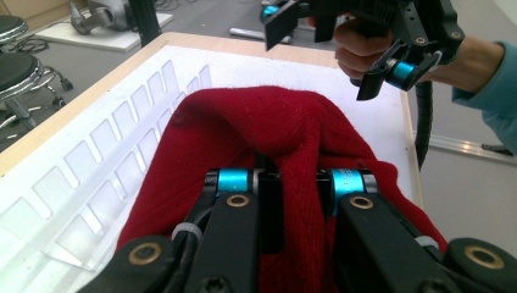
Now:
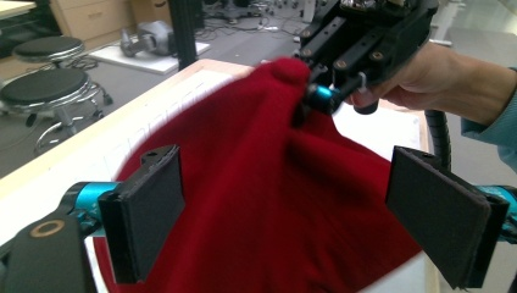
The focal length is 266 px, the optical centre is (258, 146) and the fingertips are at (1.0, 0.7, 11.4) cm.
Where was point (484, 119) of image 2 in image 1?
[473, 87]
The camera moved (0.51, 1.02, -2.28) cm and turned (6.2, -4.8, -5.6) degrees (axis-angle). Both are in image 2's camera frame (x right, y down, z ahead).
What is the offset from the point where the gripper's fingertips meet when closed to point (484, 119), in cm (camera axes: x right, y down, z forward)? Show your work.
Match in image 1: (473, 87)
Lens distortion: small
Corrected for the turn = (473, 87) rotated by (-6.2, 4.8, 5.6) degrees = (513, 137)
Shift in x = 513 - 484 = 29 px
Pixels from centre = 513 - 258 = 255 px
Depth = (focal length * move right - pixels from centre * move ahead) / shift = (266 * 0.51 - 255 * (-2.28)) / 29 = (135.66 - (-581.4)) / 29 = 717.06 / 29 = 24.7 cm
Right of the camera ~ 21.3 cm
Down from the camera ~ -2.6 cm
Offset = (right, down, depth) - fingertips = (21.3, -2.6, 24.7) - (1.0, 0.7, 11.4) = (20.3, -3.3, 13.3) cm
Between the fingers? no
